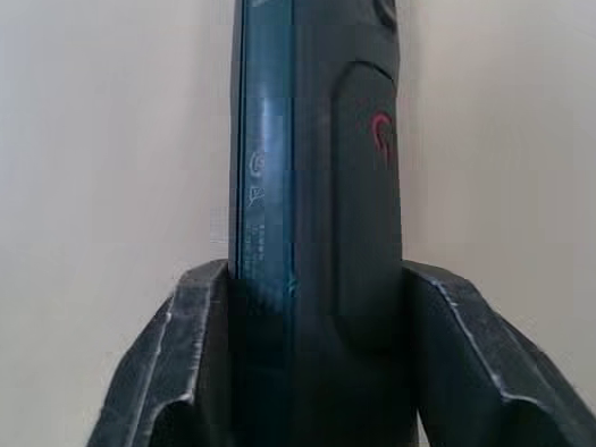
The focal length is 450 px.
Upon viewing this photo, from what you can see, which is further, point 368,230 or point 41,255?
point 41,255

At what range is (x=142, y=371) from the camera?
0.060m

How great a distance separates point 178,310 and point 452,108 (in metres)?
0.081

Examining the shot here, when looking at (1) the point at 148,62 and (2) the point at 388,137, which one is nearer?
(2) the point at 388,137

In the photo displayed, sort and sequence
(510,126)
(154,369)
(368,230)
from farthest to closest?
(510,126)
(368,230)
(154,369)

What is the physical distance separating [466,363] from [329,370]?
2.1 cm

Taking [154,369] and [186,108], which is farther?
[186,108]

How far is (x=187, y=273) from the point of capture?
0.272ft

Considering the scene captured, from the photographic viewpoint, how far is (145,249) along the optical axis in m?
0.111

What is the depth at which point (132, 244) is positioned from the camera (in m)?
0.112

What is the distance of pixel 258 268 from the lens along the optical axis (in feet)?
0.259

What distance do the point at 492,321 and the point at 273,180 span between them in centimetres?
4.2

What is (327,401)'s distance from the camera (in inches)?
2.87

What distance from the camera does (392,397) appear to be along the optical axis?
7.9 cm

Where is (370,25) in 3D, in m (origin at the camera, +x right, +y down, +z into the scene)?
(0.015, -0.041, 0.092)

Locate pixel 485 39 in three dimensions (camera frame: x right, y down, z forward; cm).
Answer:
(4.7, -4.7, 11.3)

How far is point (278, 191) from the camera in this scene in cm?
8.0

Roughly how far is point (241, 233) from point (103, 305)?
5.0 cm

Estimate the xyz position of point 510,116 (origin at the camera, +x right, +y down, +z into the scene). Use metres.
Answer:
(0.051, -0.026, 0.108)

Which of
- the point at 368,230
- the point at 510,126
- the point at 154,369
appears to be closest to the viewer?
the point at 154,369

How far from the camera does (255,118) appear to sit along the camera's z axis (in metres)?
0.085

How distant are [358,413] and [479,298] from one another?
27 millimetres

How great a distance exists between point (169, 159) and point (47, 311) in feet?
0.162
